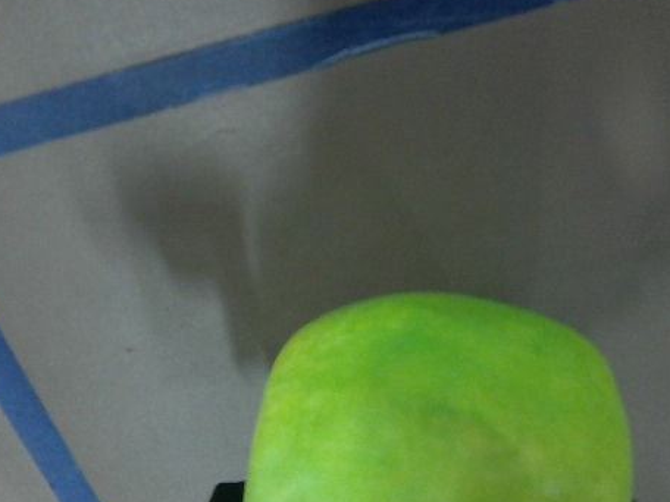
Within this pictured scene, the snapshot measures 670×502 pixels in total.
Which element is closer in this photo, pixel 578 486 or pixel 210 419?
pixel 578 486

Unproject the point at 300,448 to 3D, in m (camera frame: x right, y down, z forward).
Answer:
(-0.006, 0.033, 0.115)

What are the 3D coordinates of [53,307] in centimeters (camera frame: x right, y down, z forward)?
(-7.0, 1.4, 17.1)

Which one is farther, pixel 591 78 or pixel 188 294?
pixel 188 294

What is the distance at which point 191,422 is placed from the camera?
0.611 feet

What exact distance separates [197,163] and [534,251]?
8.3 cm

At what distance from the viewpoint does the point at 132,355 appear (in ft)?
0.583

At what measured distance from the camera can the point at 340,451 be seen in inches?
4.27

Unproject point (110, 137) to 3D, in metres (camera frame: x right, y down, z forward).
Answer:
(-0.051, -0.026, 0.157)

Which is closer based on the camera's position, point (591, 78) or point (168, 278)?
point (591, 78)

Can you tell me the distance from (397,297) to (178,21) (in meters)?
0.075

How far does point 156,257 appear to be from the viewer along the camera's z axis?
0.552 feet

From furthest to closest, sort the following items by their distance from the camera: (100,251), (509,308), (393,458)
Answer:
1. (100,251)
2. (509,308)
3. (393,458)

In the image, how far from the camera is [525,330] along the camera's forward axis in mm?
128

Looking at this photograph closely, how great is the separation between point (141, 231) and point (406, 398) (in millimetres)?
85

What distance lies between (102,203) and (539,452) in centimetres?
11.2

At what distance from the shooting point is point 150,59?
151 mm

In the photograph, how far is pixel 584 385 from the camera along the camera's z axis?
4.92 inches

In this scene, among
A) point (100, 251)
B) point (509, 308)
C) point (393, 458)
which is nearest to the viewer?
point (393, 458)

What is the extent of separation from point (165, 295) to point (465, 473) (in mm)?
96

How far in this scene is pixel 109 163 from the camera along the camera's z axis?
159mm

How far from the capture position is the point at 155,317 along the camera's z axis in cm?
17.4

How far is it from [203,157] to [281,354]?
0.166ft
